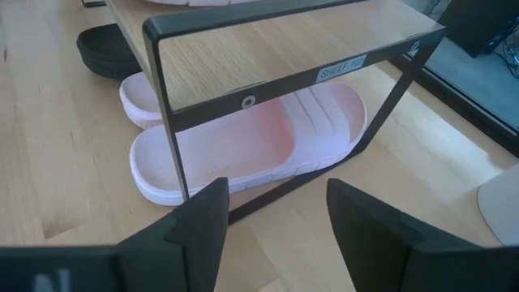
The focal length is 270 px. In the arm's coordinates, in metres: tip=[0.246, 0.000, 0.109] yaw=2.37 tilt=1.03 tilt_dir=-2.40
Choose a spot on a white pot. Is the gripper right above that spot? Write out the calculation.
White pot: pixel (502, 202)
Going straight down, the gripper lands at: (258, 268)
Gap right in the image ≈ 0.236 m
Gap up in the image ≈ 0.060 m
Image right, in the arm's axes = (cos(yaw), sin(yaw)) = (cos(2.37), sin(2.37)) = (-0.717, 0.697)
Image up, in the arm's axes = (-sin(yaw), cos(yaw)) = (-0.697, -0.717)
Move = gap right · image right + gap up · image up = 0.236 · (-0.717, 0.697) + 0.060 · (-0.697, -0.717) = (-0.211, 0.121) m
Target = tip + move = (0.246, 0.000) + (-0.211, 0.121) = (0.035, 0.121) m
Distance to move = √((-0.211)² + 0.121²) = 0.243 m
Lined up (within 0.02 m)? 0.243 ≥ 0.02, so no
